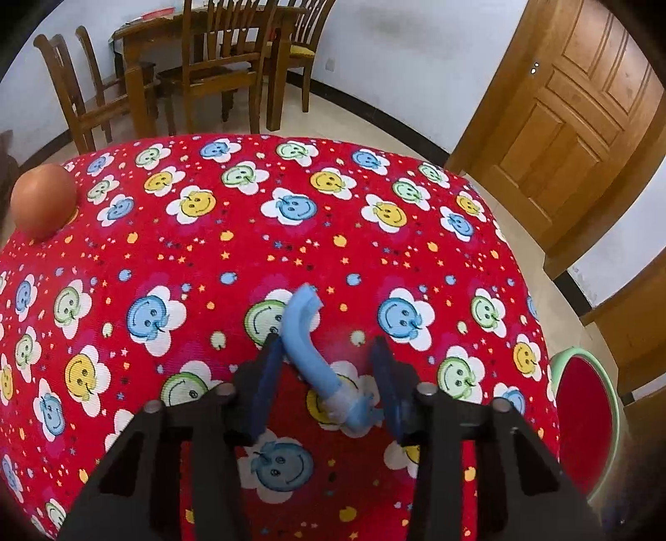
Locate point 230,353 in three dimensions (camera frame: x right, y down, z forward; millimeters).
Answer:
(-49, 38, 115)

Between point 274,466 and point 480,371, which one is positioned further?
point 480,371

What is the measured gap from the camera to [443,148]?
130.0cm

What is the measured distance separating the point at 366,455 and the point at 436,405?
0.191ft

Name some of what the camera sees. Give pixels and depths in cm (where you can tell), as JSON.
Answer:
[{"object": "brown round fruit", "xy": [42, 200]}, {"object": "bin", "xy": [577, 354]}, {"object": "red smiley-flower tablecloth", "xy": [333, 217], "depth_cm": 17.7}]

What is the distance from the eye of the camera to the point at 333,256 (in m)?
0.159

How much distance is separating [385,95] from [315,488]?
1.822m

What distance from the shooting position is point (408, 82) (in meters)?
1.175

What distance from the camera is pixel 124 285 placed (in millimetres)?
118

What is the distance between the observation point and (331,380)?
0.108m

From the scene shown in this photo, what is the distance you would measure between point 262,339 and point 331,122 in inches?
65.38

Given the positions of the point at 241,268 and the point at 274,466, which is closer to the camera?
the point at 274,466

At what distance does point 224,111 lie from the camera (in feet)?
4.039

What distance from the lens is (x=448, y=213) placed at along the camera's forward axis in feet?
0.701

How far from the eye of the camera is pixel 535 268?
1122 mm

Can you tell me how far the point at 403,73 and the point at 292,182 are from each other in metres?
1.582

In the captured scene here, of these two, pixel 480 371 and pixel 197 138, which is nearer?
pixel 480 371

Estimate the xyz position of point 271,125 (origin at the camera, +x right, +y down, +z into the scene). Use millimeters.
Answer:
(-322, -829, 1216)
